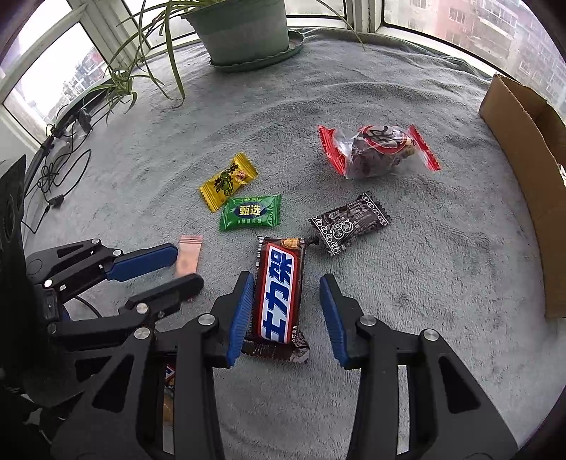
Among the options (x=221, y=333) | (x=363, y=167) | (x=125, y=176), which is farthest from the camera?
(x=125, y=176)

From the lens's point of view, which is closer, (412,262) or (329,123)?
(412,262)

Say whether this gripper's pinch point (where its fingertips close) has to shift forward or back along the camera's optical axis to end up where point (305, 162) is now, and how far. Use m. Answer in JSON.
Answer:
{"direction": "forward", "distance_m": 0.034}

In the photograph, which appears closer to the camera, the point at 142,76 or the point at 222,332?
the point at 222,332

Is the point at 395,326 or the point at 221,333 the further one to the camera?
the point at 395,326

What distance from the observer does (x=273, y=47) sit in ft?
0.73

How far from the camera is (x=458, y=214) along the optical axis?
0.410ft

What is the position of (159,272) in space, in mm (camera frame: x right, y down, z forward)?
(-100, 39, 151)

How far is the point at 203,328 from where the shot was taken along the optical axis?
0.224 ft

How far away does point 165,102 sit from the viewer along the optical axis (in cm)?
25.8

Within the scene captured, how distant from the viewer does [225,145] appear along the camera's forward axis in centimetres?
18.8

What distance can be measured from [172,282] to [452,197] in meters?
0.20

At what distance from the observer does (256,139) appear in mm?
183

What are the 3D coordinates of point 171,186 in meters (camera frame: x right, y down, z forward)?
(-0.104, -0.035, 0.182)

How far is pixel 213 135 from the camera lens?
0.644 feet

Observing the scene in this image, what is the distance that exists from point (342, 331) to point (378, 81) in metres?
0.25

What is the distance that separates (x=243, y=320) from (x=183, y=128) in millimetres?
220

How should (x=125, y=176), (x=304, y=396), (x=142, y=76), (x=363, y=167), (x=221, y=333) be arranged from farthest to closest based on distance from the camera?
1. (x=142, y=76)
2. (x=125, y=176)
3. (x=363, y=167)
4. (x=304, y=396)
5. (x=221, y=333)

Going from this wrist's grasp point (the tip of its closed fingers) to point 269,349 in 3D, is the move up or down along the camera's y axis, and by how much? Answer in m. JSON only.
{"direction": "down", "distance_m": 0.032}

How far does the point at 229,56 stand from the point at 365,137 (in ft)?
0.76

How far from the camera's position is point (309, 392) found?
0.336 ft

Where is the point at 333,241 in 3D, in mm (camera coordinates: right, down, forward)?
(29, 11, 128)

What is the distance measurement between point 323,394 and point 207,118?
0.27 metres

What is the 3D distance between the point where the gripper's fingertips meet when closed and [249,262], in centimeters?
2.9

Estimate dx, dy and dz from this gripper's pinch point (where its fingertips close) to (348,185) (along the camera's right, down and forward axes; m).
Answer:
(0.044, -0.064, 0.020)

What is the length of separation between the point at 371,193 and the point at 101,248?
20.4 cm

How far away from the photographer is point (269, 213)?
0.485 feet
